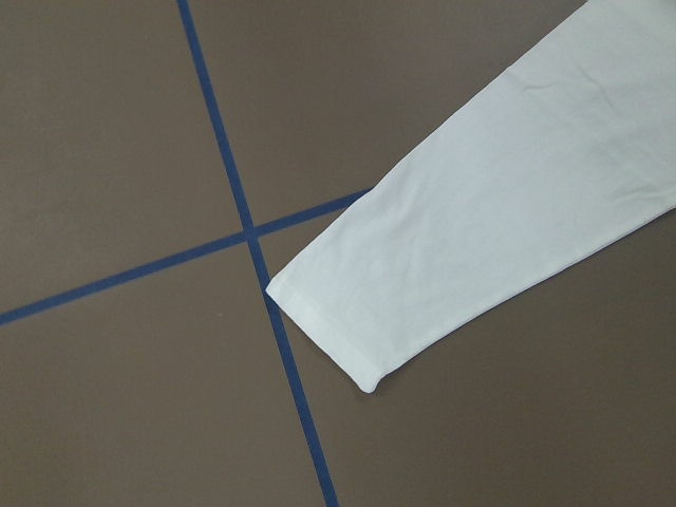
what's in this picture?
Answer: a piece of white fabric that looks like a garment sleeve lies flat on a brown surface marked with two crossing blue lines.
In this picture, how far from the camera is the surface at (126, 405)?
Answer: 42.7cm
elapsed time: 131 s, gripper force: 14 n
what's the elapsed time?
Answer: 131 s
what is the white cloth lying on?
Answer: a brown surface with blue lines
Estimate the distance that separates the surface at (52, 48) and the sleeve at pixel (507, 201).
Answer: 46.2cm
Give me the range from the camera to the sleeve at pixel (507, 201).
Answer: 43.5cm
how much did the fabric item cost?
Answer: can't tell from the photo
